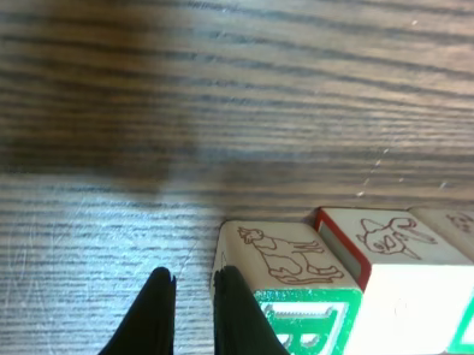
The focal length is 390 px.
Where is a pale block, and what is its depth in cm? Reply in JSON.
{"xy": [306, 291], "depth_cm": 9.1}
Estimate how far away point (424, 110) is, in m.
0.113
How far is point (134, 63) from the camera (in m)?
0.097
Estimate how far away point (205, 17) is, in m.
0.096
